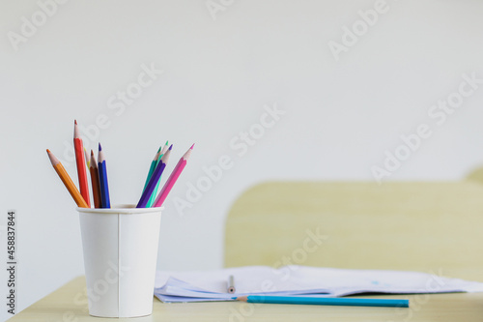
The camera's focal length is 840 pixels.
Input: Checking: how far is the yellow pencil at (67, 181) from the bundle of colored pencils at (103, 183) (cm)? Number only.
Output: 3.2
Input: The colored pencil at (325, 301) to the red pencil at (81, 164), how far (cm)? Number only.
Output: 27.7
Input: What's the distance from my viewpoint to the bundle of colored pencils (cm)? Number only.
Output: 75.1
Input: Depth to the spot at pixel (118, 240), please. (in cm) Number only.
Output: 74.6
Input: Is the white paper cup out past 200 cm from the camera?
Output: No.
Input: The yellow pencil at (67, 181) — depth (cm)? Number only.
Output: 74.2
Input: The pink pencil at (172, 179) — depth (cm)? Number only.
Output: 76.3
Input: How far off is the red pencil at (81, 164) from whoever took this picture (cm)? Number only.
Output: 75.0
